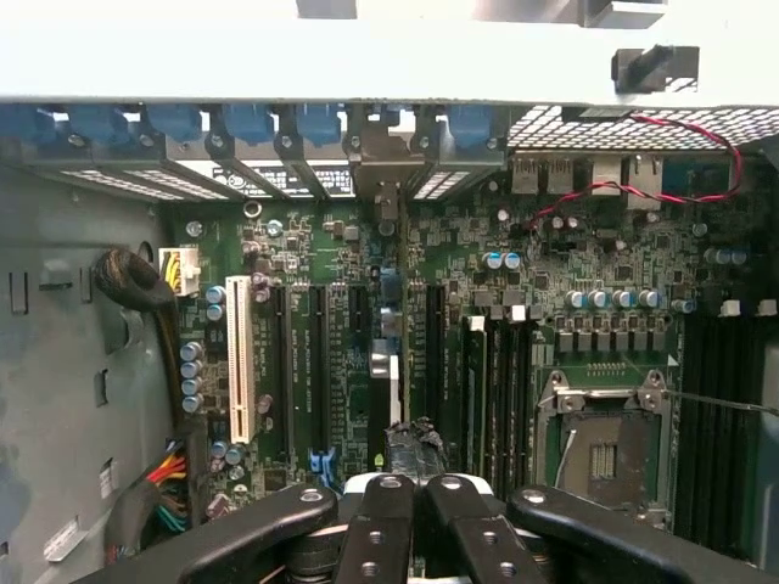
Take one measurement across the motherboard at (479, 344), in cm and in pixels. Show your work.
True span ~ 27.5 cm
Opposite edges: (182, 333), (686, 353)
Apparent span = sqrt((686 - 182)**2 + (353 - 333)**2) = 504 px
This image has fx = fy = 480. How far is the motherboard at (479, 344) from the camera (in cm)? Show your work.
Distance = focal length * true span / apparent span = 480 * 27.5 / 504 = 26.2 cm
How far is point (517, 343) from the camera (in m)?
0.255
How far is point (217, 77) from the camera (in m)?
0.100
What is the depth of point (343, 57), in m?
0.100
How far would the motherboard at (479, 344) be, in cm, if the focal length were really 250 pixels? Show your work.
Distance = focal length * true span / apparent span = 250 * 27.5 / 504 = 13.6 cm
